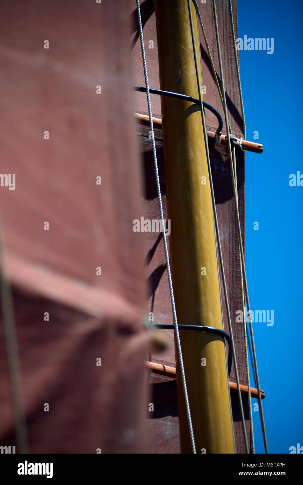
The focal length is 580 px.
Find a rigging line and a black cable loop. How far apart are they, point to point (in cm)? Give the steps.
Rigging line: at (244, 318), depth ≈ 266.1 cm
Black cable loop: at (186, 99), depth ≈ 250.8 cm
Difference in the image plane ≈ 100.8 cm
Depth difference = 266.1 - 250.8 = 15.3 cm
Straight-line distance = sqrt(difference in the image plane^2 + depth difference^2) = sqrt(100.8^2 + 15.3^2) = 102.0 cm
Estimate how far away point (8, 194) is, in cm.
152.4
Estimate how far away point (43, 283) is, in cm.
149.5
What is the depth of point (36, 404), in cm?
148.8
